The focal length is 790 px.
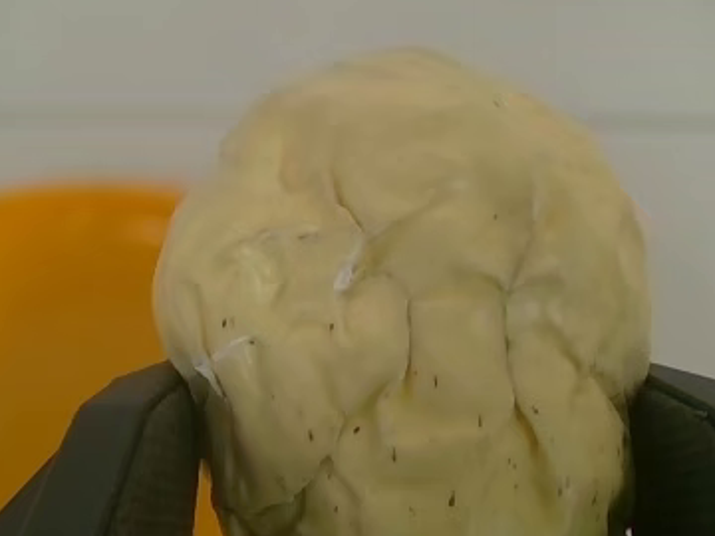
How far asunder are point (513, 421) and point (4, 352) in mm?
173

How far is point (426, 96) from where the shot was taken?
0.096 metres

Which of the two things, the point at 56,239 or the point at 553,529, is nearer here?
the point at 553,529

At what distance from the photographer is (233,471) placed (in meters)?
0.082

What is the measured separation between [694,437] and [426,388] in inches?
1.05

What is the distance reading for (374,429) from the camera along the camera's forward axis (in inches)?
2.97

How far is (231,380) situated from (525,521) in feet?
0.108

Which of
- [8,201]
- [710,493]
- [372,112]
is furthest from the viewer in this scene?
[8,201]

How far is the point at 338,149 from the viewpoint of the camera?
0.092 m

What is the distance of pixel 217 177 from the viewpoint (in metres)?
0.097

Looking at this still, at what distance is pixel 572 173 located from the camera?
9.2 cm

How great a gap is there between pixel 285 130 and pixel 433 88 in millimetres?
19

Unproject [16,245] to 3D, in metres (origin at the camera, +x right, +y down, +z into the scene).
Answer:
(-0.099, -0.007, 0.225)

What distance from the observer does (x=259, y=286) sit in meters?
0.084

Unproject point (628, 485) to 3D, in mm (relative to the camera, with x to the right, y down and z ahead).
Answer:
(29, 23, 84)

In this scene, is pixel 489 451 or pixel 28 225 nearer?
pixel 489 451

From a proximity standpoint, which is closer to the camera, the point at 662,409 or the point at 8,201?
the point at 662,409

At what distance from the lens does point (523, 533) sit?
0.242ft

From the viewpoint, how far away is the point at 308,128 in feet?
0.312

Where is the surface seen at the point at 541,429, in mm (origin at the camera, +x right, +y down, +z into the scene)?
(18, 16, 77)

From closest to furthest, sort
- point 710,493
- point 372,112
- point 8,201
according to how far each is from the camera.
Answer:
1. point 710,493
2. point 372,112
3. point 8,201
